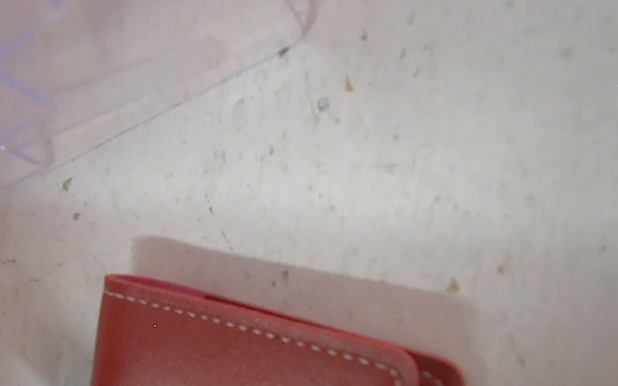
Relative to the camera, the spot at (18, 263) sits at a depth of 13.6cm.
The extra depth of the spot at (36, 169) over the spot at (312, 108) is 2.1cm.
The spot at (253, 72) has a depth from the camera of 12.2cm.
The z-distance from the camera to the spot at (594, 103) is 10.3cm.
The spot at (36, 169) lies at a distance from the spot at (18, 263) of about 2.7cm.
The camera's distance to the spot at (428, 244) comes out to 10.6cm.
The distance between the lens and the spot at (178, 143) is 12.5cm.
